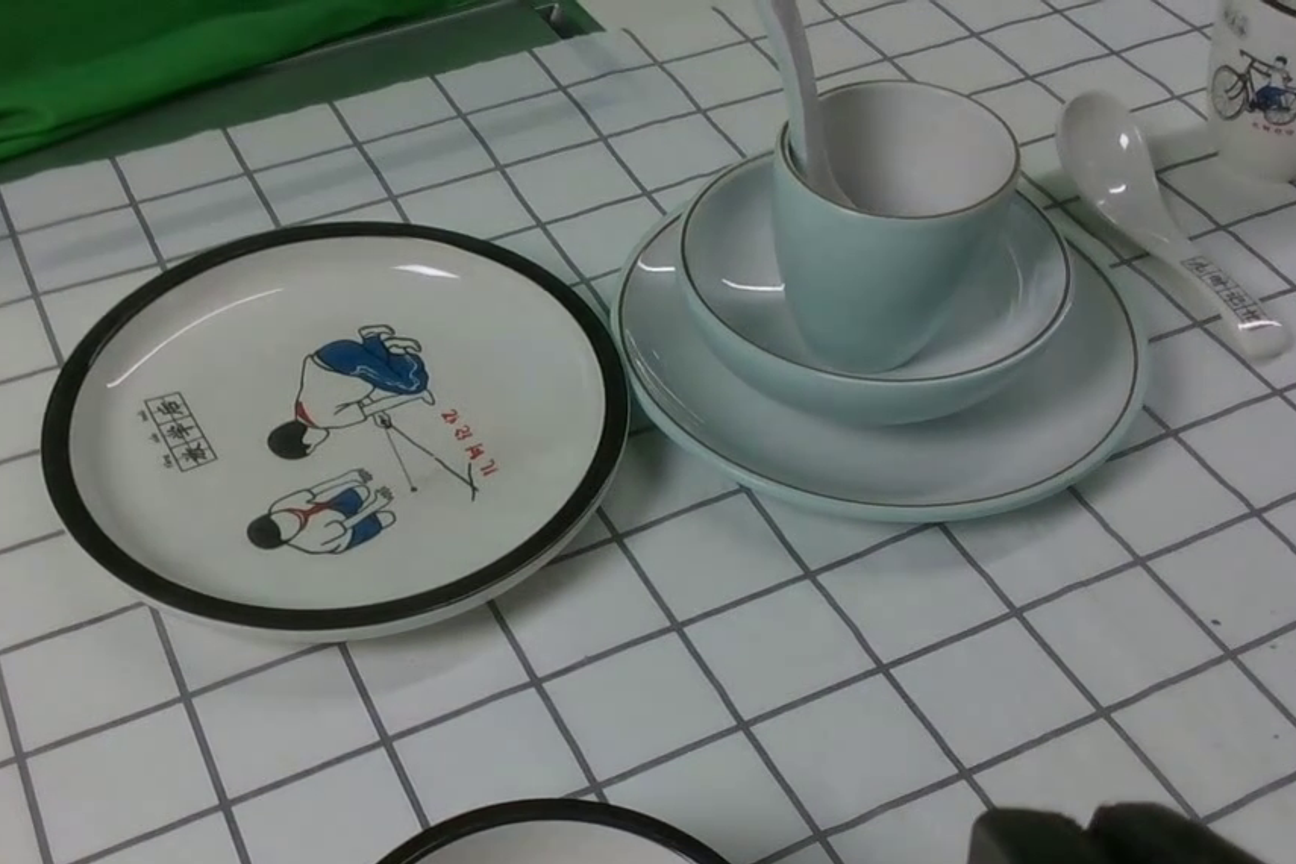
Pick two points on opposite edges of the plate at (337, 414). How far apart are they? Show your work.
Physical size ≈ 18.7 cm
Edge pixels: (43, 432), (625, 432)
Apparent size = 625 − 43 = 582 px
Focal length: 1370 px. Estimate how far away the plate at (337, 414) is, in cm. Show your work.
Distance = focal length × physical size / apparent size = 1370 × 18.7 / 582 = 44.0 cm
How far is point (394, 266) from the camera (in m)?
0.51
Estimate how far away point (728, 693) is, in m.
0.40
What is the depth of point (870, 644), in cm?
41.3
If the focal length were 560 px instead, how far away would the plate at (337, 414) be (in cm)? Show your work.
Distance = focal length × physical size / apparent size = 560 × 18.7 / 582 = 18.0 cm
